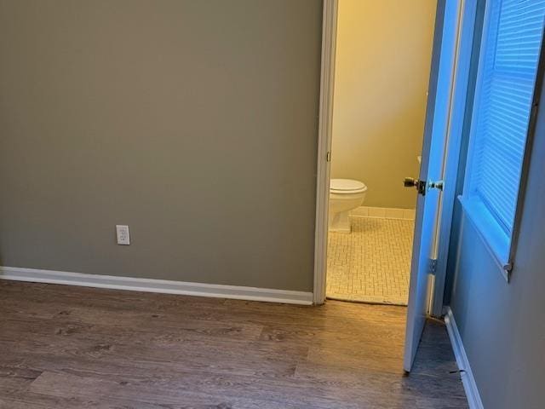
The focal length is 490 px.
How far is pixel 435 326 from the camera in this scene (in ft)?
8.27

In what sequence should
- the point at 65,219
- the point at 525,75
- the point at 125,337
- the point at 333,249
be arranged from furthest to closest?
the point at 333,249
the point at 65,219
the point at 125,337
the point at 525,75

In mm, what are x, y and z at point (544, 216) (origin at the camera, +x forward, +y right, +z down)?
(1328, 745, 31)

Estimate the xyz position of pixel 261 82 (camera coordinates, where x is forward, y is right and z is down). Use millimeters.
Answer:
(2479, -54, -624)

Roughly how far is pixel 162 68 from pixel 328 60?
87cm

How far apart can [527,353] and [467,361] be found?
2.46ft

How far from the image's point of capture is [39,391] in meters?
2.05

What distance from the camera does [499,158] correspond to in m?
1.90

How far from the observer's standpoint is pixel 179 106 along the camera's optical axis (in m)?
2.59

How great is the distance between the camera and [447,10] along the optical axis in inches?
71.1

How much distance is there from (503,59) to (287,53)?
3.27 ft

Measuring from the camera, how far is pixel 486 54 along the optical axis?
2064mm

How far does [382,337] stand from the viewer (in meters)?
2.44

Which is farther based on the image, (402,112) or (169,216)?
(402,112)

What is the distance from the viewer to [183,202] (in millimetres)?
2738

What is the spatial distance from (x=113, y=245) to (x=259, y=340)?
1096mm

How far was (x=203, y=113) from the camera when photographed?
2.58 metres

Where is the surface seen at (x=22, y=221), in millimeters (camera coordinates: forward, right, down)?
(2973, -1531, 107)

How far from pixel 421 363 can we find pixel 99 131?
2.06 m

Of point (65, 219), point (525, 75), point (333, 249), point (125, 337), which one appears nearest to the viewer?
point (525, 75)

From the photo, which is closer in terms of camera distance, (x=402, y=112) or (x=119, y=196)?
(x=119, y=196)

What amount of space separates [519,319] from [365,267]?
69.1 inches

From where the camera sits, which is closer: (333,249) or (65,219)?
(65,219)
